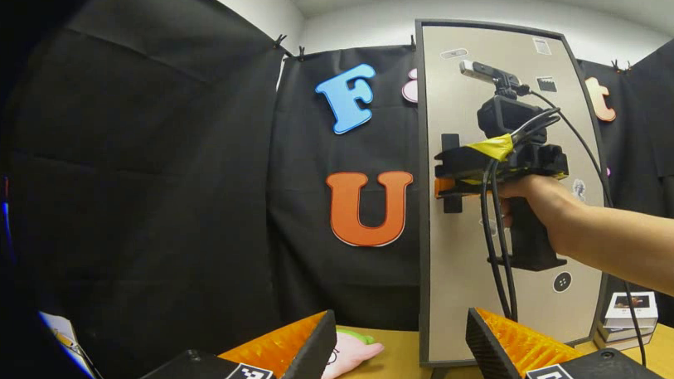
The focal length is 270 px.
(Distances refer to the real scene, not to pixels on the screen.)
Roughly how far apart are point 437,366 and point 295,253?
0.684m

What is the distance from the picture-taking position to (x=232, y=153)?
2.927 feet

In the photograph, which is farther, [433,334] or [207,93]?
[207,93]

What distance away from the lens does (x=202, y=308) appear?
732 mm

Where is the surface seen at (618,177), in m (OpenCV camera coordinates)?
(1.142, -0.073, 0.628)

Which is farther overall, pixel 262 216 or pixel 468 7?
pixel 468 7

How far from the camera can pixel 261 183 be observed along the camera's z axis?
97.3cm

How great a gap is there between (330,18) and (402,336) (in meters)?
2.248

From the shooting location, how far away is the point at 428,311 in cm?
39.6

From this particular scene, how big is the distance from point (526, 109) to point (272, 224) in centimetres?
92.3

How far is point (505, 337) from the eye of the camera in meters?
0.090

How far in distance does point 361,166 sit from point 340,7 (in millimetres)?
1691

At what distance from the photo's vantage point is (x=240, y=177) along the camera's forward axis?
2.983 feet

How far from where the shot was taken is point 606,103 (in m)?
0.656

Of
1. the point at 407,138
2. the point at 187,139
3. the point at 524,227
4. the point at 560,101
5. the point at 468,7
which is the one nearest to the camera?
the point at 524,227

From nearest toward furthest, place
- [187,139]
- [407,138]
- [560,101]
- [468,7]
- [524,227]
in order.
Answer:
[524,227]
[560,101]
[187,139]
[407,138]
[468,7]

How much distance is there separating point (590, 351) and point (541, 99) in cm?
71.4

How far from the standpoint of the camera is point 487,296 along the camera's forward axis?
1.208 ft

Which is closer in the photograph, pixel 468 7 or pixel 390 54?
pixel 390 54

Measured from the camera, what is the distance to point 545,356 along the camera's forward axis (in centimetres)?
6.3

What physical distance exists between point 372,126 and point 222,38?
0.734 meters

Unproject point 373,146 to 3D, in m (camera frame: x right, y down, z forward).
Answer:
(0.131, -0.181, 0.965)

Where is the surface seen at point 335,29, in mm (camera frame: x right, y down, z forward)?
(-103, -1301, 1610)
